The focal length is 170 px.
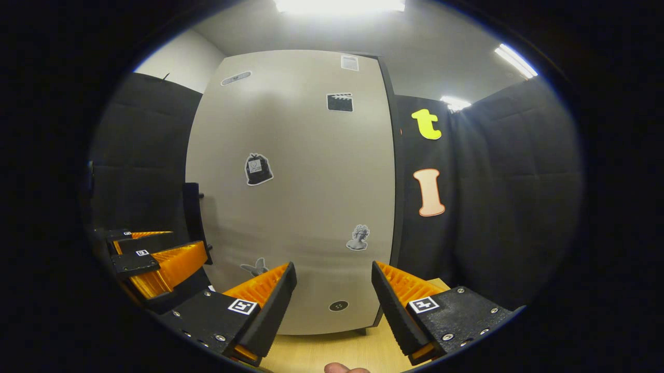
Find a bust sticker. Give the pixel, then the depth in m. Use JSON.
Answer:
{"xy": [357, 238], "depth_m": 0.269}

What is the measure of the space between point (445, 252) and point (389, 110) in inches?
38.04

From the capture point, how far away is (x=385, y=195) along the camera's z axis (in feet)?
0.91

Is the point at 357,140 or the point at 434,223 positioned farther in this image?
the point at 434,223

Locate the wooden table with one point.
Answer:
[332, 352]

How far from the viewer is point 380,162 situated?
277 millimetres

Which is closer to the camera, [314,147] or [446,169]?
[314,147]

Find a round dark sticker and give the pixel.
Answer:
(338,305)

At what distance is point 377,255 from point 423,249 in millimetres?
690

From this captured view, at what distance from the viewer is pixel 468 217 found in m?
0.71

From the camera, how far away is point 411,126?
3.071 ft

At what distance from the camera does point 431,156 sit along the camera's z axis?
0.86 m

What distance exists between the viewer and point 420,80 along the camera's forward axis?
100.8 centimetres

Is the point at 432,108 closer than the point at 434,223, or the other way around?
the point at 434,223

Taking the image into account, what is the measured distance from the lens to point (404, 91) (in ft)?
3.33

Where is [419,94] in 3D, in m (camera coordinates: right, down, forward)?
(0.717, -0.894, 0.982)

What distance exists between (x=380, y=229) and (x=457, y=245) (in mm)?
872

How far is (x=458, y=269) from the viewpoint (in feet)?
2.26

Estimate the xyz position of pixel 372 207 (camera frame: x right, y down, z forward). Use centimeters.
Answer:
(6.8, 3.3, 27.4)

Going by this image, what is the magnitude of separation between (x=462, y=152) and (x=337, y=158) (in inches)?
39.65

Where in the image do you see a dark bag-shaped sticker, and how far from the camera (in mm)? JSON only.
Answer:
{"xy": [257, 170], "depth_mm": 236}

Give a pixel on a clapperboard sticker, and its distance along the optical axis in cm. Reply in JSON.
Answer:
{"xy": [340, 102], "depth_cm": 26.4}
